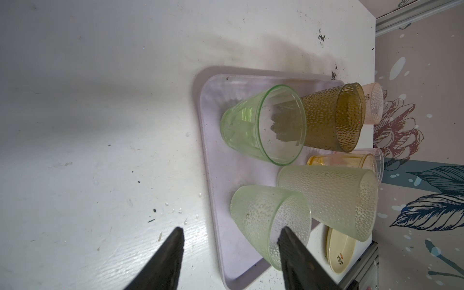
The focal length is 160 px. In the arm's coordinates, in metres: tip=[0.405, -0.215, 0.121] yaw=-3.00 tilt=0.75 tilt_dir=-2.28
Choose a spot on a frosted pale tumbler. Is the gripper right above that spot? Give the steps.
Frosted pale tumbler: pixel (326, 198)
Spot straight below the gripper: (174, 190)
Gap right in the image ≈ 0.154 m
Gap up in the image ≈ -0.014 m
Image right, in the arm's axes = (cos(yaw), sin(yaw)) = (cos(-3.00), sin(-3.00)) = (-0.990, -0.141)
Image up, in the arm's axes = (-sin(yaw), cos(yaw)) = (0.141, -0.990)
Move = gap right * image right + gap up * image up = 0.154 * (-0.990, -0.141) + (-0.014) * (0.141, -0.990) = (-0.154, -0.008) m
Target = tip + move = (0.405, -0.215) + (-0.154, -0.008) = (0.251, -0.223) m
Length of the move = sqrt((-0.154)^2 + (-0.008)^2) = 0.154 m
Lined up (within 0.02 m)? 0.154 >= 0.02, so no
